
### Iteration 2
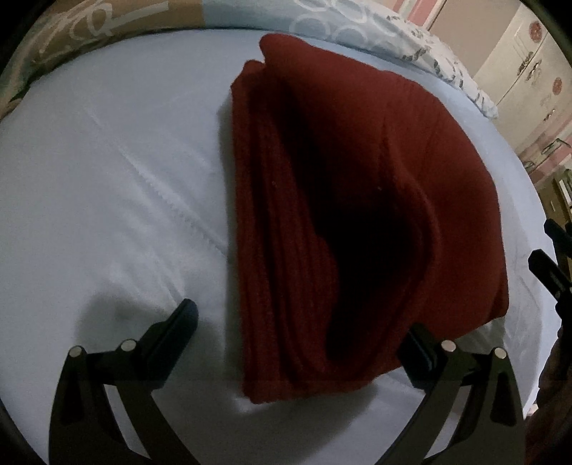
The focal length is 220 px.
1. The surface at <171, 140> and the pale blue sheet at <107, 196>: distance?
7 centimeters

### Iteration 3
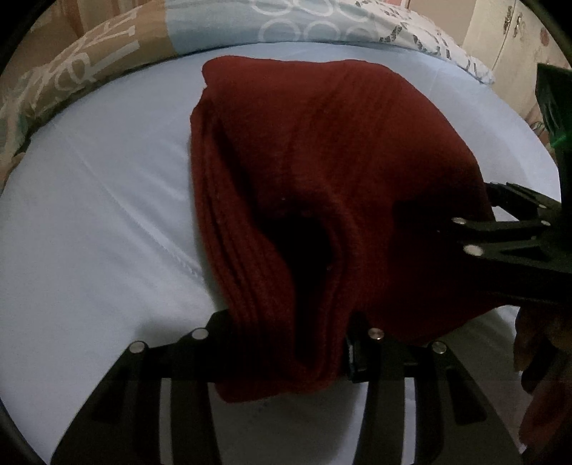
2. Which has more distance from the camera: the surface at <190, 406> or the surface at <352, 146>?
the surface at <352, 146>
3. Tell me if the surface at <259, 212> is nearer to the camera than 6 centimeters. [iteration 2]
no
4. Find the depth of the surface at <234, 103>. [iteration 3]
10 centimeters

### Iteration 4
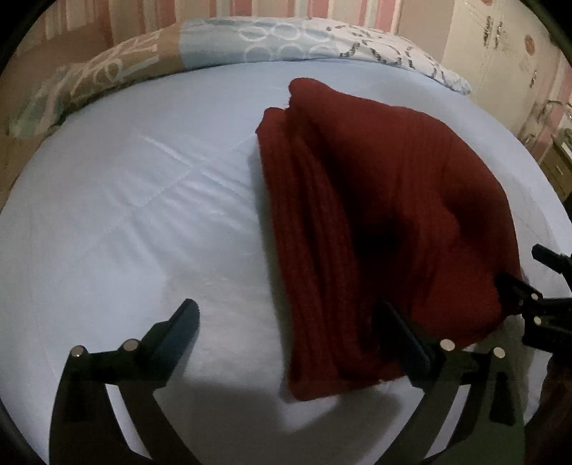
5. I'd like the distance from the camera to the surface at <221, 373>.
10 centimeters
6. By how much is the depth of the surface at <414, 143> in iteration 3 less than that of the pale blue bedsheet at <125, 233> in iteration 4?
5 centimeters
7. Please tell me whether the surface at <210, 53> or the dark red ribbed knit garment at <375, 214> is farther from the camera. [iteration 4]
the surface at <210, 53>
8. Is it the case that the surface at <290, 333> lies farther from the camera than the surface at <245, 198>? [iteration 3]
no
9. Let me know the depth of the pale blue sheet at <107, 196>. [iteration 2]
11 centimeters
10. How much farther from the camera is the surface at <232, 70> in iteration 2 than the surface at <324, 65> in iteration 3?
8 centimeters
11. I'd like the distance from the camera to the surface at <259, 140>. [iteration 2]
13 centimeters
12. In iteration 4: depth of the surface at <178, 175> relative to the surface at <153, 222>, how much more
3 centimeters
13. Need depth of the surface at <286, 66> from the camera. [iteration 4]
47 centimeters
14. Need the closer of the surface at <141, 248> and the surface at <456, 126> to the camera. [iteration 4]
the surface at <141, 248>
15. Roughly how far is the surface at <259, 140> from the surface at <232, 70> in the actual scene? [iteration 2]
17 centimeters
